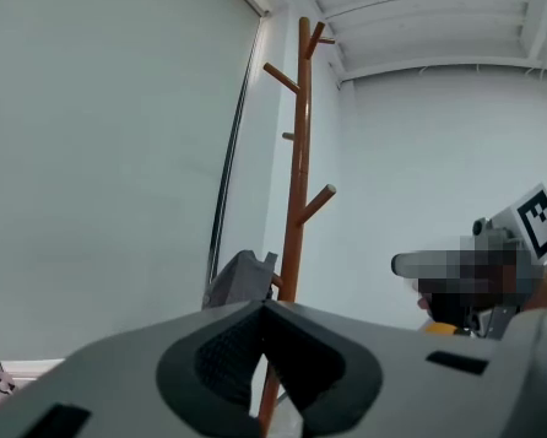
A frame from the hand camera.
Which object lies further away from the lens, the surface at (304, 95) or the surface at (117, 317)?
The surface at (117, 317)

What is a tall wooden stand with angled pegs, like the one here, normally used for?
Hanging coats and bags

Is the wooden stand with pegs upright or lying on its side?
Upright

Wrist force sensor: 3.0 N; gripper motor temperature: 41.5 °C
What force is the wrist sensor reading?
The wrist force sensor is reading 3.0 N.

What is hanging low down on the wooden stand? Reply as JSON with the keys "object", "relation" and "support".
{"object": "grey bag or cloth item", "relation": "hanging on", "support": "wooden stand"}

